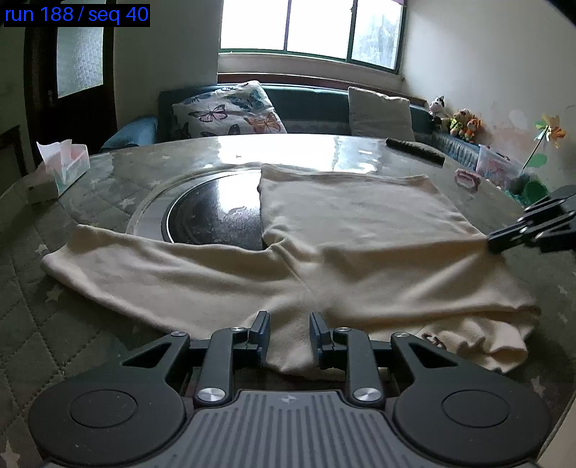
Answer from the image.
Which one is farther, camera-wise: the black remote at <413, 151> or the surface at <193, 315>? the black remote at <413, 151>
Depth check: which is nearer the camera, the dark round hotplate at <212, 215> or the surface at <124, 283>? the surface at <124, 283>
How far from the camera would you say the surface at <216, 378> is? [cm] 6.8 centimeters
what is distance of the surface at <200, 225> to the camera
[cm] 27.6 centimeters
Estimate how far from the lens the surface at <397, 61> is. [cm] 233.0 centimeters
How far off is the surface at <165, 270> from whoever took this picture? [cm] 20.8 centimeters
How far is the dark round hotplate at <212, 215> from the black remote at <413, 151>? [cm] 55.0 centimeters
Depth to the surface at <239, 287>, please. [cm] 20.1 centimeters
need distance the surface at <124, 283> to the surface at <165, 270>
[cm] 3.8 centimeters
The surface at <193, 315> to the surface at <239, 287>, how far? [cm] 4.2 centimeters
